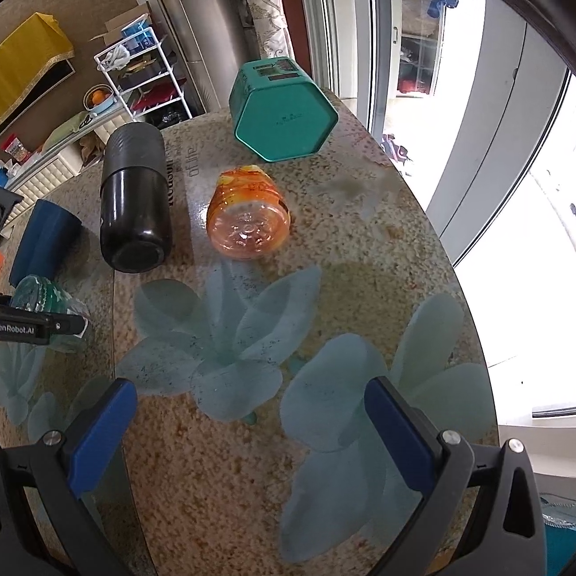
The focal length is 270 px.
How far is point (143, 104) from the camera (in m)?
1.167
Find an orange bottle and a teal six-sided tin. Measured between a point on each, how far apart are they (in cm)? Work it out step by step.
Orange bottle: pixel (247, 216), depth ≈ 19.0 cm
Teal six-sided tin: pixel (282, 110), depth ≈ 21.0 cm
Gap in the image plane ≈ 12.3 cm
Depth gap = 21.0 - 19.0 = 2.0 cm
Straight-line distance = sqrt(gap in the image plane^2 + depth gap^2) = sqrt(12.3^2 + 2.0^2) = 12.5 cm
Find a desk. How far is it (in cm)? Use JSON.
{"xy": [338, 284], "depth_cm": 21.3}
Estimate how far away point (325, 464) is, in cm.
16.8
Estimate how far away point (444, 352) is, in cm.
17.5
